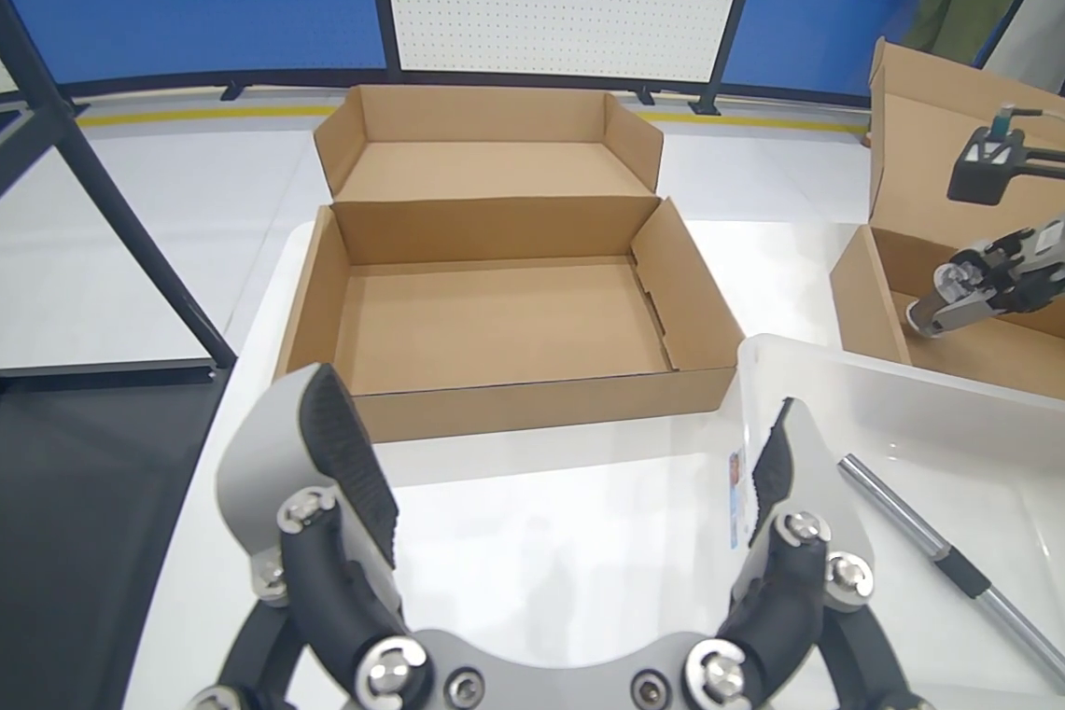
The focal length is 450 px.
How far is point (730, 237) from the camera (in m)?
0.53
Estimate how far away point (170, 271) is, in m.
0.49
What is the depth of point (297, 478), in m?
0.08
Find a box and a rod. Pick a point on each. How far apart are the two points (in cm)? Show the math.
Box: at (496, 270), depth ≈ 47.3 cm
Rod: at (957, 567), depth ≈ 29.0 cm
Gap across the image ≈ 41.6 cm
Depth gap = 47.3 − 29.0 = 18.3 cm
Straight-line distance = √(gap across the image² + depth gap²) = √(41.6² + 18.3²) = 45.4 cm
